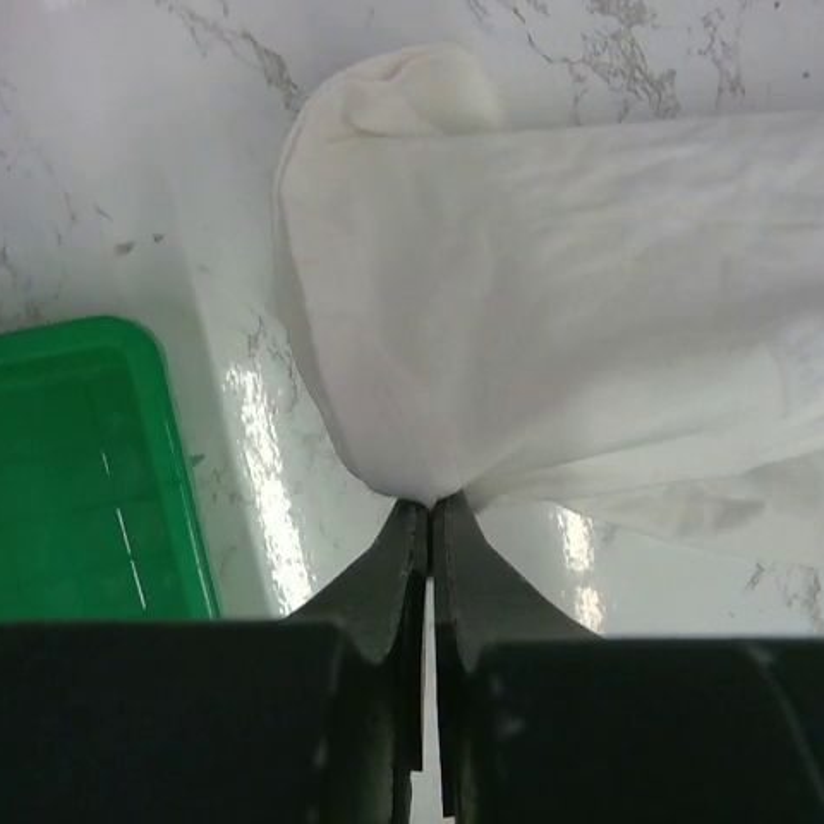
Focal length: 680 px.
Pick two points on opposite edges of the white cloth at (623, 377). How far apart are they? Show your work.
Real size ≈ 19.1 cm
Opposite edges: (606, 518), (654, 122)
Size in the image = √((654 − 606)² + (518 − 122)²) = 399 px
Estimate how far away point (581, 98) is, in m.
0.317
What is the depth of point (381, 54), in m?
0.299
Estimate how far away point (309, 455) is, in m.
0.319
